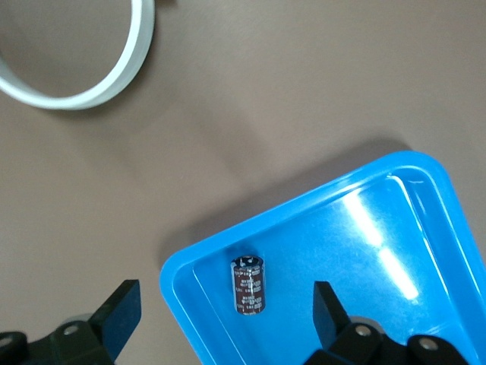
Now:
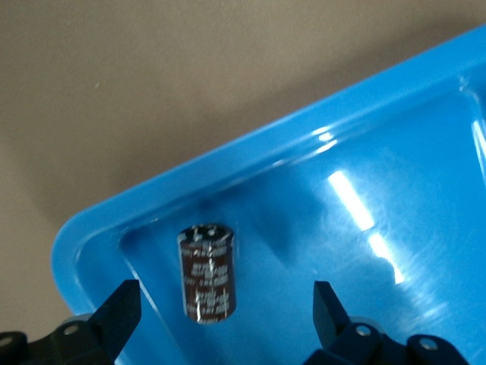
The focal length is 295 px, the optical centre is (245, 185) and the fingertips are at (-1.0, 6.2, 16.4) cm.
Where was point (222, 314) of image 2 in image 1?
[258, 309]
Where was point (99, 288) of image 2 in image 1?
[185, 296]
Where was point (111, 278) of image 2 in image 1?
[191, 290]
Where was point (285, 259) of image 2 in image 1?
[295, 276]
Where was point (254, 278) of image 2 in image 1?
[276, 288]
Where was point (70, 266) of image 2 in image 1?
[169, 284]
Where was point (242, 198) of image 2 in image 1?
[267, 240]
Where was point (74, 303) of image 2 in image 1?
[172, 306]
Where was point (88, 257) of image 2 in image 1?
[179, 278]
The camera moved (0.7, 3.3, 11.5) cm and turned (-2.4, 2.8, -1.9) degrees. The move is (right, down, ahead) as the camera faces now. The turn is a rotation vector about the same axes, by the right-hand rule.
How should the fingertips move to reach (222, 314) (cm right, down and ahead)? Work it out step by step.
In image 1: (258, 309)
Lens distortion: small
Without the rotation = (258, 309) rotated by (2.4, -2.8, 1.9) degrees = (240, 295)
Disparity in y = 295 - 314 = -19 px
Pixels from centre = 295 - 185 = 110 px
Depth = (focal length * move down - pixels from centre * move ahead) / disparity = (295 * 3.3 - 110 * 11.5) / (-19) = (973.5 - 1265) / (-19) = -291.5 / (-19) = 15.3 cm
Right of the camera = (x - centre x) * depth / focal length = (222 - 245) * 15.3 / 295 = -1.2 cm
Down from the camera = (y - centre y) * depth / focal length = (314 - 185) * 15.3 / 295 = 6.7 cm
Offset = (right, down, depth) - fingertips = (-1.2, 6.7, 15.3) - (-1.0, 6.2, 16.4) = (-0.2, 0.5, -1.1) cm
Between the fingers? yes
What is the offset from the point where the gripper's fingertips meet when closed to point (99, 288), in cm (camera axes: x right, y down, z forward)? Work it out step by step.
In image 1: (185, 296)
Lens distortion: small
Without the rotation = (185, 296) rotated by (2.4, -2.8, 1.9) degrees = (167, 281)
Disparity in x = 167 - 99 = 68 px
Pixels from centre = 167 - 245 = -78 px
Depth = (focal length * move right - pixels from centre * move ahead) / disparity = (295 * 0.7 - (-78) * 11.5) / 68 = (206.5 - (-897)) / 68 = 1103.5 / 68 = 16.2 cm
Right of the camera = (x - centre x) * depth / focal length = (99 - 245) * 16.2 / 295 = -8.0 cm
Down from the camera = (y - centre y) * depth / focal length = (288 - 185) * 16.2 / 295 = 5.7 cm
Offset = (right, down, depth) - fingertips = (-8.0, 5.7, 16.2) - (-1.0, 6.2, 16.4) = (-7.0, -0.5, -0.2) cm
Between the fingers? no
